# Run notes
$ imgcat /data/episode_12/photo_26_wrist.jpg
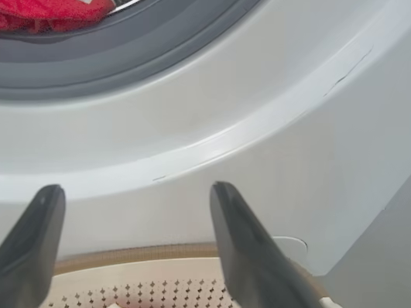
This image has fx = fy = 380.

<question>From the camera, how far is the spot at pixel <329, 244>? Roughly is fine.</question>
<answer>44 cm.</answer>
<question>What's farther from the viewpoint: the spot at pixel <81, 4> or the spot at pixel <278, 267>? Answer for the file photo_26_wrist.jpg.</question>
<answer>The spot at pixel <81, 4>.</answer>
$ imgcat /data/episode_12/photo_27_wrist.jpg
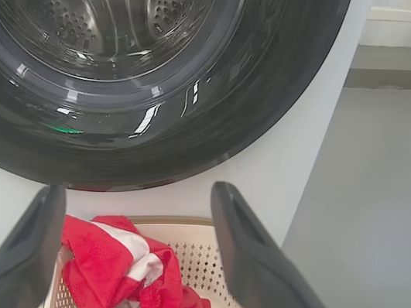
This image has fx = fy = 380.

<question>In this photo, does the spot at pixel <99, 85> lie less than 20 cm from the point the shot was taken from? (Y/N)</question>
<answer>N.</answer>
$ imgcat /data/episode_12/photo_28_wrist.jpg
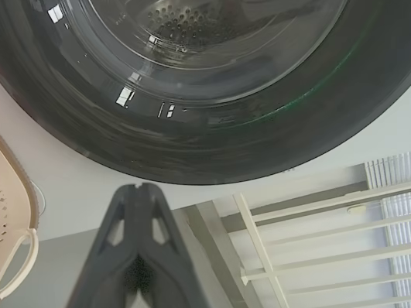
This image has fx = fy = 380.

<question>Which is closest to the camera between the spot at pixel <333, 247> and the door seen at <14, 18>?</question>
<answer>The door seen at <14, 18>.</answer>
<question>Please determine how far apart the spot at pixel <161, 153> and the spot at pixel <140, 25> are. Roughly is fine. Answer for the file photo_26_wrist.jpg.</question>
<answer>10 cm.</answer>
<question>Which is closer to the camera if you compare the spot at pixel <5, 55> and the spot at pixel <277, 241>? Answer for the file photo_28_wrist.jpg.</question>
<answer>The spot at pixel <5, 55>.</answer>
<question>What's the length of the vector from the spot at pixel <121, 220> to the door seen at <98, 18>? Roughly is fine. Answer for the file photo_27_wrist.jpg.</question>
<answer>29 cm.</answer>
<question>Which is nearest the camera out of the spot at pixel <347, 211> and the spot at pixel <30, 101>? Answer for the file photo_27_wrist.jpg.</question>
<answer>The spot at pixel <30, 101>.</answer>
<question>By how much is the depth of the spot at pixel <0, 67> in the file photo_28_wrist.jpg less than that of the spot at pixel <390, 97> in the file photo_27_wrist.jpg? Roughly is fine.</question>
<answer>109 cm.</answer>
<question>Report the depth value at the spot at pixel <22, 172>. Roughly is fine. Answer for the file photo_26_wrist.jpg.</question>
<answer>27 cm.</answer>
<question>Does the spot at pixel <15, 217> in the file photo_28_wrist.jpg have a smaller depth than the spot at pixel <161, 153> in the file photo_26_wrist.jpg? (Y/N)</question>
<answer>N.</answer>
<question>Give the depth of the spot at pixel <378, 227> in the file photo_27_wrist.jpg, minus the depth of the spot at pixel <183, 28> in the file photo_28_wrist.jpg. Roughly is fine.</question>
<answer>42 cm.</answer>
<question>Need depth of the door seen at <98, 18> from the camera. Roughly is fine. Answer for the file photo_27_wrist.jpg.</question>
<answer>44 cm.</answer>
